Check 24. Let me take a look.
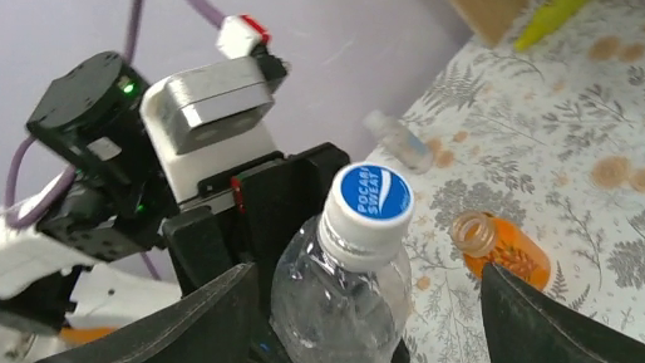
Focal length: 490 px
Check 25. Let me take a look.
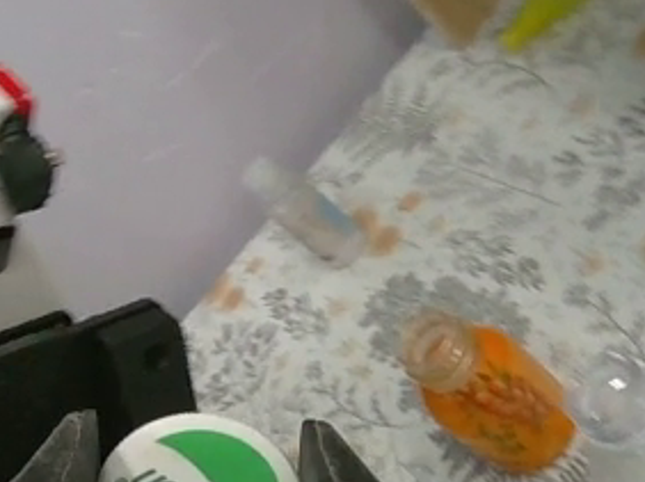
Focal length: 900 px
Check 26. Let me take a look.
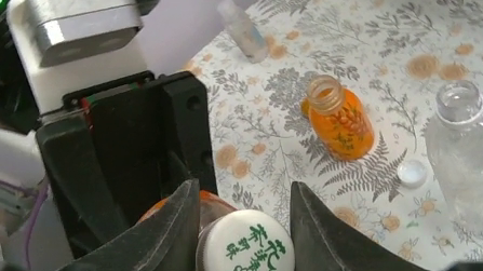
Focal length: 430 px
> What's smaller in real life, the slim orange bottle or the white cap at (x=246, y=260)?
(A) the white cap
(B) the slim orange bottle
A
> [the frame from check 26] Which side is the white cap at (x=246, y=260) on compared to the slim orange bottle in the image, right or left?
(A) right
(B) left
B
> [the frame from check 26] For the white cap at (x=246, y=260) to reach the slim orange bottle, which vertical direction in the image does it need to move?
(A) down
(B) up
B
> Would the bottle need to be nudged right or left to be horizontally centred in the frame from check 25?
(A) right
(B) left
B
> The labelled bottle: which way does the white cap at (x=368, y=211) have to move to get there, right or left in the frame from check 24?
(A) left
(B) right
B
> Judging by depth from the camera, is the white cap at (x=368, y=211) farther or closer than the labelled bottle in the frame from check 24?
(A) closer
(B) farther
A
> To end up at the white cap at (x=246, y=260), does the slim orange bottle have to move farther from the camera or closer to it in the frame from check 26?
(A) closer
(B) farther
A
